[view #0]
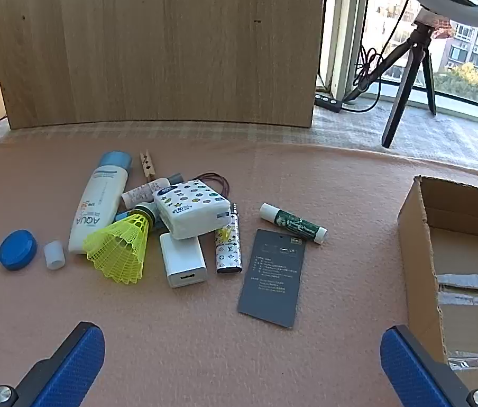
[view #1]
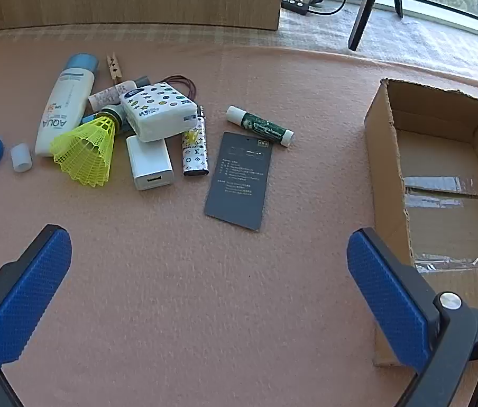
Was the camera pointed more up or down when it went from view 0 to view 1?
down

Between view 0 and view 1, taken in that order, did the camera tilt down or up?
down

